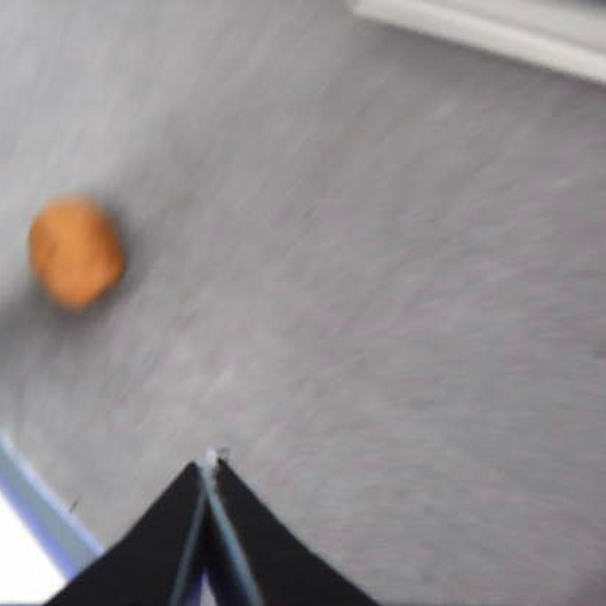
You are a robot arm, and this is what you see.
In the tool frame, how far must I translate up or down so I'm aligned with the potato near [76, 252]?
Down: 31 millimeters
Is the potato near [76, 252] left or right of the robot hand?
Left
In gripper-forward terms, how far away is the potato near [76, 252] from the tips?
Approximately 336 millimeters
